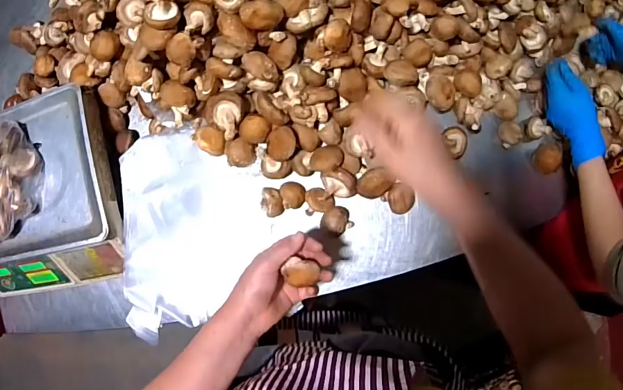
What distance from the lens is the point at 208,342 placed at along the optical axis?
44.7 centimetres

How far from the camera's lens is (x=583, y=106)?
1.665 feet

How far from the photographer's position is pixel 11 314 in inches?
26.20

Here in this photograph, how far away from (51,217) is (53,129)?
13.8 centimetres

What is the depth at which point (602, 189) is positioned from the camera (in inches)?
18.40

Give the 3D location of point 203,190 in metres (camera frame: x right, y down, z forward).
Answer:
(-0.165, -0.004, 0.641)

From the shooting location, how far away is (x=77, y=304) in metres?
0.658

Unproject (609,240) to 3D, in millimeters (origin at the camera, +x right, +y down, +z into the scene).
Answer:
(380, 77, 446)

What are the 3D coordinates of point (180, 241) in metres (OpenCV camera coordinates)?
(-0.195, 0.074, 0.624)

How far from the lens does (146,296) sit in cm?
62.8

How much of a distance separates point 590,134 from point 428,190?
293 mm

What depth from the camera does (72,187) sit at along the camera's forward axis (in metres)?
0.569

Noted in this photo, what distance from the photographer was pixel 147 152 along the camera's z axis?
1.947 ft

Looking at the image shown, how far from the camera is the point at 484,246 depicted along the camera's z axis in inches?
15.81
